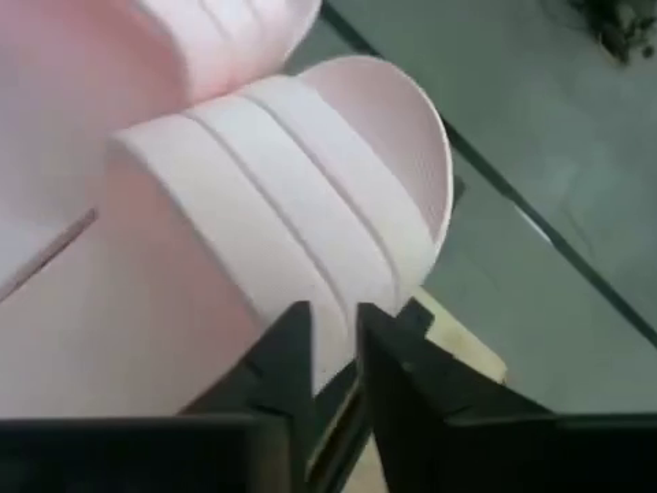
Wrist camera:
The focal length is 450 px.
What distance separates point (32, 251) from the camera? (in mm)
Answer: 131 millimetres
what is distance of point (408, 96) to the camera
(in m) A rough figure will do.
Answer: 0.16 metres
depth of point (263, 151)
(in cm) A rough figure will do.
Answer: 13 centimetres
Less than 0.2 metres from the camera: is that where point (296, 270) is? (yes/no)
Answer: Yes
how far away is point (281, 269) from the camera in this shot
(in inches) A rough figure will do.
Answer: 5 inches
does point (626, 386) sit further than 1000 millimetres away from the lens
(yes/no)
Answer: Yes
